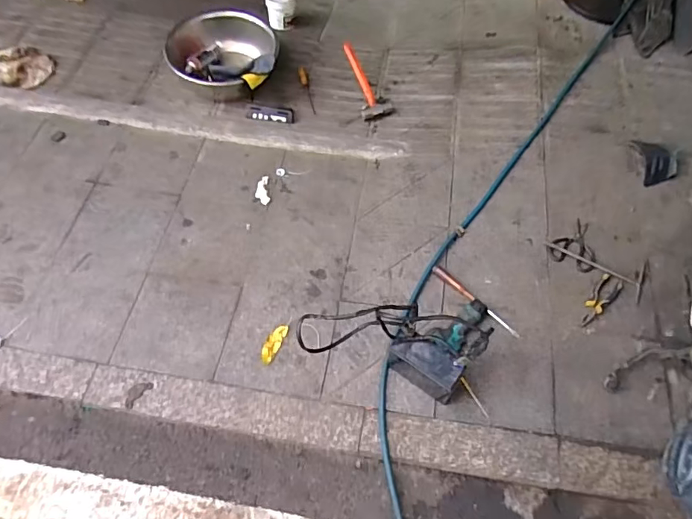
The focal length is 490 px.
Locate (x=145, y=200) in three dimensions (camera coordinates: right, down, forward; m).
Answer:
(-0.650, -0.193, 1.606)

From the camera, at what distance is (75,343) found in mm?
1364

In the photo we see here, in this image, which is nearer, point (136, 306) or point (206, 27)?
point (136, 306)

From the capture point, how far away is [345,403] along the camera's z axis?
1293 mm

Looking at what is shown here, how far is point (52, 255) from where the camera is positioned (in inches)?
58.42

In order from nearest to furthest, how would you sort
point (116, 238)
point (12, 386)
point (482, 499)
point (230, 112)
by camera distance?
point (482, 499)
point (12, 386)
point (116, 238)
point (230, 112)

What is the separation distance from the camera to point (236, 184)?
5.409 ft

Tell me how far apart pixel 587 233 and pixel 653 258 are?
0.627 ft

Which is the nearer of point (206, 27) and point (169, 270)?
point (169, 270)

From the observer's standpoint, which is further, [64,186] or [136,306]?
[64,186]

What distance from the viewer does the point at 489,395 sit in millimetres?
1260

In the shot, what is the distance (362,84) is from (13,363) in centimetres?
139.4

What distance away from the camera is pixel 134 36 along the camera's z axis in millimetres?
1947

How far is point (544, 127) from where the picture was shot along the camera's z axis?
65.03 inches

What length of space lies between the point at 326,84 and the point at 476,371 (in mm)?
1190

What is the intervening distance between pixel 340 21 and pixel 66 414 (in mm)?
1774

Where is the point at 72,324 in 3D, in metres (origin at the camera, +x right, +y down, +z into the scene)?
(-0.765, 0.183, 1.386)

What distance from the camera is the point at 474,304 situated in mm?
1340

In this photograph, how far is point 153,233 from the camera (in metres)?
1.542

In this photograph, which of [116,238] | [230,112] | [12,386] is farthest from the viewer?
[230,112]

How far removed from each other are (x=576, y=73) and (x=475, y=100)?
370 millimetres

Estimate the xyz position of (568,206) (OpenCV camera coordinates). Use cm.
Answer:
(68.1, -16.3, 150.2)

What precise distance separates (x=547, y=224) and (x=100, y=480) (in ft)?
4.544
